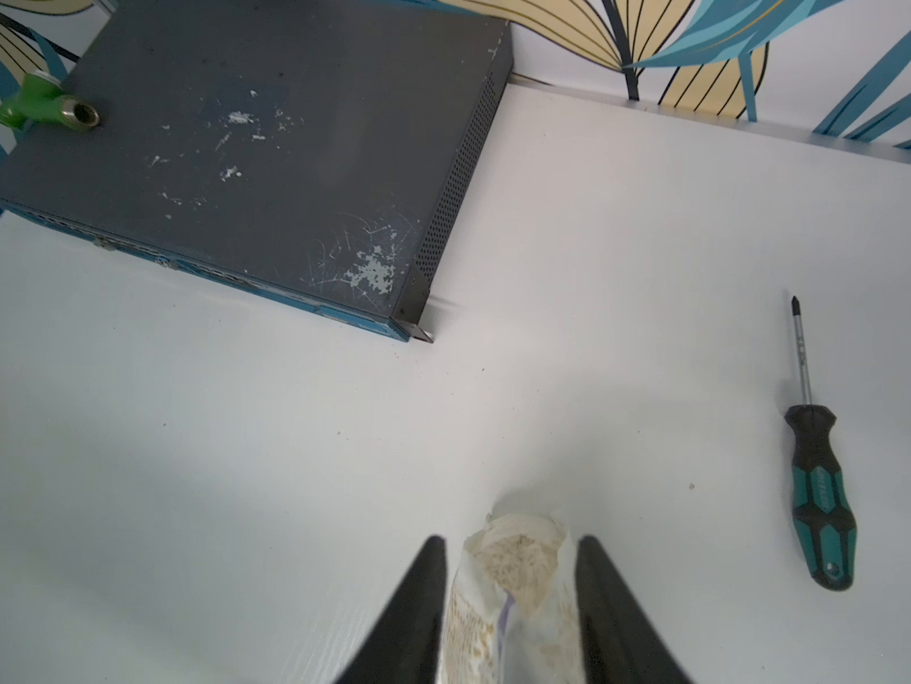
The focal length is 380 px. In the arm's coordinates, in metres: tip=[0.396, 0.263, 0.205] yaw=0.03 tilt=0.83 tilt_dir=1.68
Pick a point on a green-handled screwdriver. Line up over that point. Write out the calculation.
Green-handled screwdriver: pixel (820, 507)
Spot straight below the gripper: (534, 515)
Gap right in the image ≈ 0.173 m
Gap up in the image ≈ 0.008 m
Image right, in the arm's axes = (cos(yaw), sin(yaw)) = (cos(0.03), sin(0.03)) = (1.000, 0.030)
Image up, in the arm's axes = (-sin(yaw), cos(yaw)) = (-0.030, 1.000)
Move = gap right × image right + gap up × image up = 0.173 × (1.000, 0.030) + 0.008 × (-0.030, 1.000) = (0.173, 0.013) m
New position = tip + move = (0.396, 0.263) + (0.173, 0.013) = (0.569, 0.276) m
Distance to move = √(0.173² + 0.013²) = 0.173 m
Lined up to begin with (within 0.02 m)? 0.173 ≥ 0.02, so no
